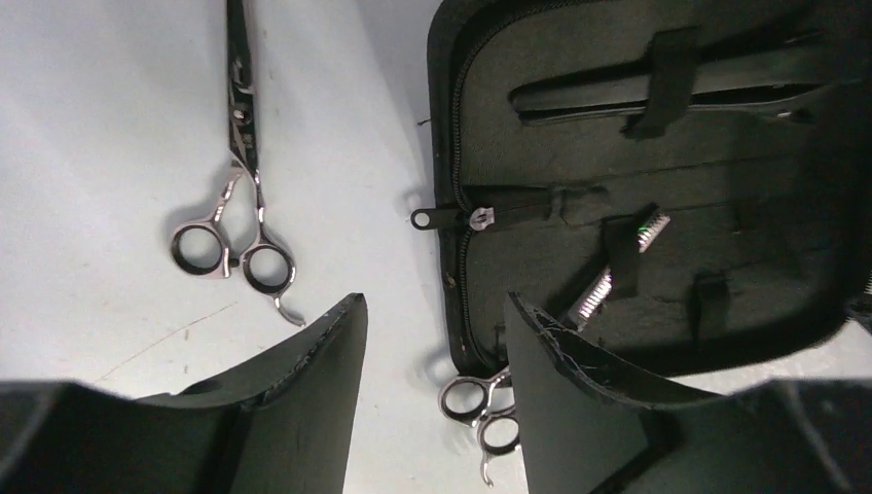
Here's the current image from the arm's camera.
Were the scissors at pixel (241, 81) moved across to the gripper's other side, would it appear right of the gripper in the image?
yes
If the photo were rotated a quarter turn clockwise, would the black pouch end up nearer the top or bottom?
bottom
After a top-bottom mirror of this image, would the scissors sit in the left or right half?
left
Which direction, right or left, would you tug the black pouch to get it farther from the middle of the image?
right
